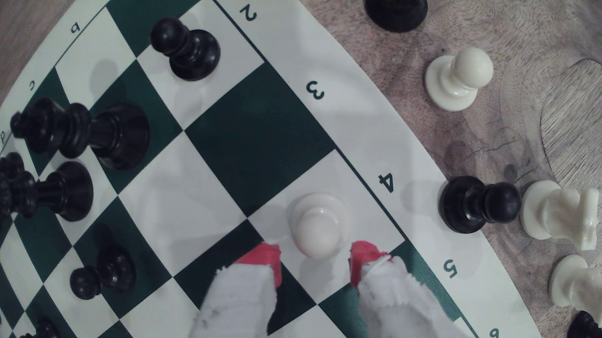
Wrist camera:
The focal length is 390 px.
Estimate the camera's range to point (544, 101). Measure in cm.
Roughly 11.7 centimetres.
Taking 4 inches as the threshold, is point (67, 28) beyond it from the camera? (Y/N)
Y
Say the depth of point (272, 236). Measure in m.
The depth is 0.123 metres.
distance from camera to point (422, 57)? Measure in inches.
Its depth is about 4.7 inches.
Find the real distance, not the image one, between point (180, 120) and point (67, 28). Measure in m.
Around 0.084 metres.
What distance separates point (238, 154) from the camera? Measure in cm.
Its depth is about 12.3 centimetres.
